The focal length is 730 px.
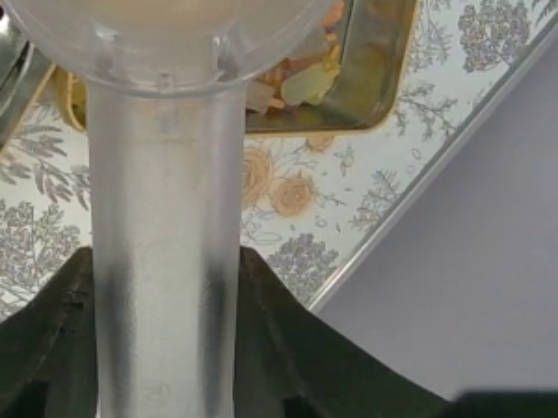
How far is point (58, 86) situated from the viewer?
0.332 meters

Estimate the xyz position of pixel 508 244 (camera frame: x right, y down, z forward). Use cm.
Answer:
(14.8, 2.2, 50.3)

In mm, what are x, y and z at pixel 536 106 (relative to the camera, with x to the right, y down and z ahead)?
(182, -74, 547)

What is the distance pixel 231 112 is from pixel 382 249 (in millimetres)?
439

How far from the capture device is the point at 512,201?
51.8 centimetres

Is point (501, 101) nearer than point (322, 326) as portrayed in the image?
No

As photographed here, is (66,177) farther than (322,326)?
Yes

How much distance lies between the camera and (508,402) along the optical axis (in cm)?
3.7

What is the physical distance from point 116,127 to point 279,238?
361 mm

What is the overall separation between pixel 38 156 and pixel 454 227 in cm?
29.9

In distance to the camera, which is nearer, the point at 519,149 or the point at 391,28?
the point at 391,28

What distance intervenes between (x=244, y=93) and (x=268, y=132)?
0.859ft

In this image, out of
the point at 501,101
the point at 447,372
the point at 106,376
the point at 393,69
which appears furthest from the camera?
the point at 501,101

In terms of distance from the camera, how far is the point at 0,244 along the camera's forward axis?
0.363 metres

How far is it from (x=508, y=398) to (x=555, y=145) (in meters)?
0.521

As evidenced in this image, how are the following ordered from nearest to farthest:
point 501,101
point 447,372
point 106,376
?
1. point 106,376
2. point 447,372
3. point 501,101

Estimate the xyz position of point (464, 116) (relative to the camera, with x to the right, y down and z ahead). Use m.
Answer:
(0.123, -0.064, 0.513)

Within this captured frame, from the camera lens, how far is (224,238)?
0.122 m

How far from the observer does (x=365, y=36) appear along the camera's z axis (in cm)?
41.2

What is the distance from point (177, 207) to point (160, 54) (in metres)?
0.025

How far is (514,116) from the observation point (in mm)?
550

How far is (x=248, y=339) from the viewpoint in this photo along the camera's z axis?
4.14 inches

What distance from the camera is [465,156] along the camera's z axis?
54.6 cm
